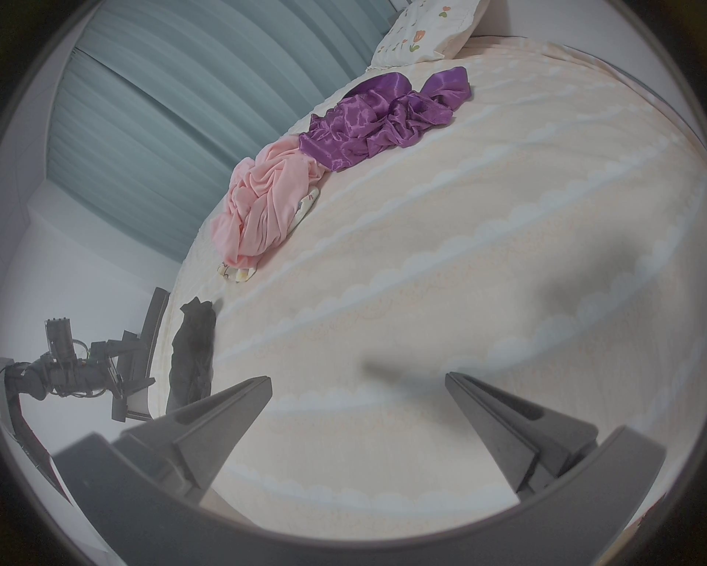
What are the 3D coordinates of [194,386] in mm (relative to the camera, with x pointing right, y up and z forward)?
(-265, -171, 237)

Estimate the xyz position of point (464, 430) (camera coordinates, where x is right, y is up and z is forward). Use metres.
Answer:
(0.061, -0.080, 0.079)

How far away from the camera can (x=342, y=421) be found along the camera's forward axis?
11.8 centimetres

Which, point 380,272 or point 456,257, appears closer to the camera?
point 456,257

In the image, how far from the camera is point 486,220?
0.386 feet

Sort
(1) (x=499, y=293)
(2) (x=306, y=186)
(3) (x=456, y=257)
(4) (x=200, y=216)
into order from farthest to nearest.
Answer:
1. (4) (x=200, y=216)
2. (2) (x=306, y=186)
3. (3) (x=456, y=257)
4. (1) (x=499, y=293)

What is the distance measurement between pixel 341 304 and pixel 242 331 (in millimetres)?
175

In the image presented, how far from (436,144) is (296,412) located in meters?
0.307

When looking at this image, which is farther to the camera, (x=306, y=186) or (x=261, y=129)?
(x=261, y=129)

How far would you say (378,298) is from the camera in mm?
144

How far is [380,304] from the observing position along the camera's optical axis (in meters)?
0.141

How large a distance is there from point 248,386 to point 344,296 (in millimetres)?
105

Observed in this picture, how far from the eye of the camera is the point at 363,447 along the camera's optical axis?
0.103m

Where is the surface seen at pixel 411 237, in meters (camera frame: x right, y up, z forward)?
(0.047, 0.037, 0.149)

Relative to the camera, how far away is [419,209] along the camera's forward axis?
15.6 cm

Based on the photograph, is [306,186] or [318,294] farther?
[306,186]

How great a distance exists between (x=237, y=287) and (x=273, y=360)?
190mm

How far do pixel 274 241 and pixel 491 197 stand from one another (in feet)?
0.853

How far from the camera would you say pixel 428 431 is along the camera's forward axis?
8.9 cm

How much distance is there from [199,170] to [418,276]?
196.6cm

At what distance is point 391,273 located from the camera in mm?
146

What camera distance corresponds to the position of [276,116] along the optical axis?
1007 mm

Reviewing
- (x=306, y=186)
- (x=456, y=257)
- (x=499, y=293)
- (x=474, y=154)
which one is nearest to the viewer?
(x=499, y=293)
